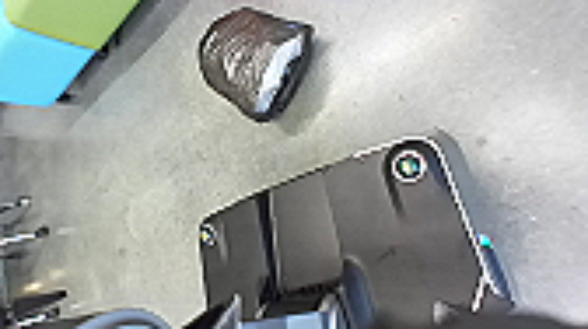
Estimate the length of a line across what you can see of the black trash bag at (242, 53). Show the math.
True size ~ 30.5 cm
Opposite edges: (208, 36), (299, 81)
Size in pixels = sqrt((299 - 208)**2 + (81 - 36)**2) = 102 px
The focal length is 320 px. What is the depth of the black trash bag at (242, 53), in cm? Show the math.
Depth = focal length * true size / size in pixels = 320 * 30.5 / 102 = 95.7 cm
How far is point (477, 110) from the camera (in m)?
0.748
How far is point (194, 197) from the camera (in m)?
1.274
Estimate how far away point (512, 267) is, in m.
0.698
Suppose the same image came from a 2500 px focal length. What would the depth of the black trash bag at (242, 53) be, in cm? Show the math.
Depth = focal length * true size / size in pixels = 2500 * 30.5 / 102 = 747.5 cm
